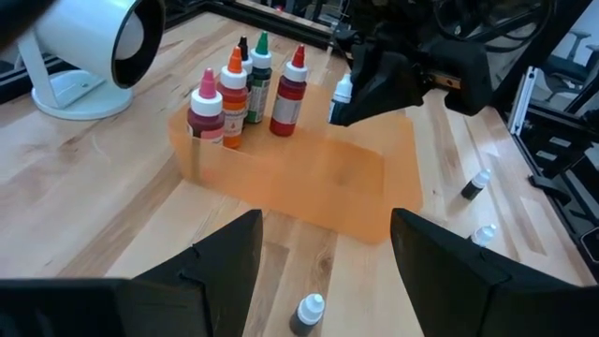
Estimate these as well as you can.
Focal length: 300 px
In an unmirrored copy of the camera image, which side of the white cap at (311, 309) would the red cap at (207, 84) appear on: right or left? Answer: Left
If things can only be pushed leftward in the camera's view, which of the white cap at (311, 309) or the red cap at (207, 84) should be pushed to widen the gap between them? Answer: The red cap
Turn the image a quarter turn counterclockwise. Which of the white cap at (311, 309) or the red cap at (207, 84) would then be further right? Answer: The white cap
